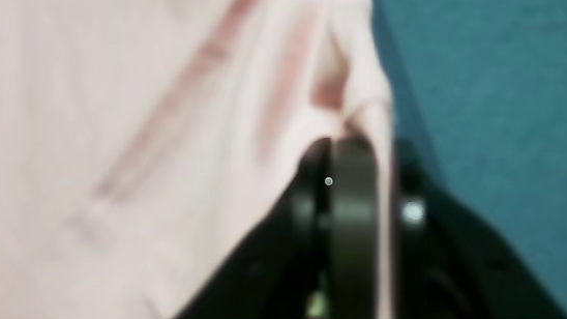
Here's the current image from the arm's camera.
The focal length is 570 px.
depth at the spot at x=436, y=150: 12 cm.
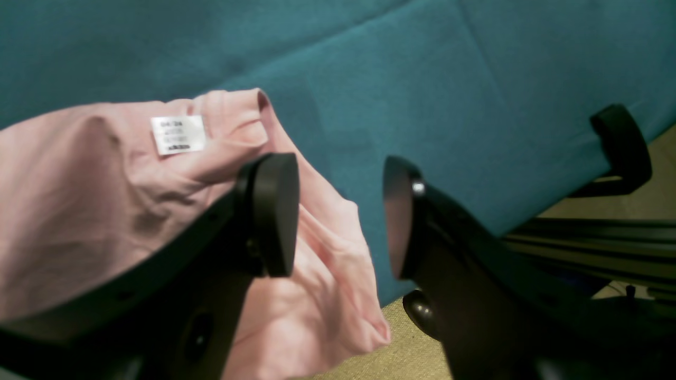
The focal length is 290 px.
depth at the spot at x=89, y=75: 17 cm.
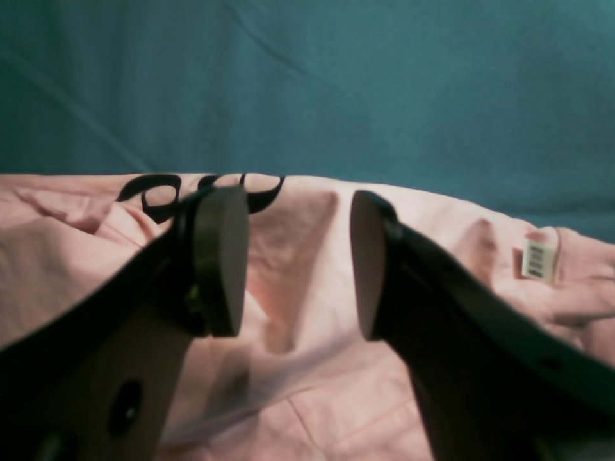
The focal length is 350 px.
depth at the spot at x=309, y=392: 19 cm.
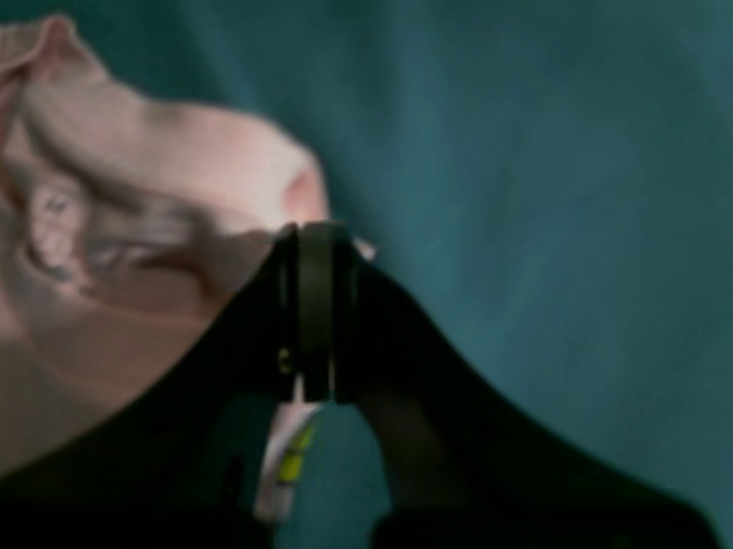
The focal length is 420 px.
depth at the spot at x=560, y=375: 16 cm.
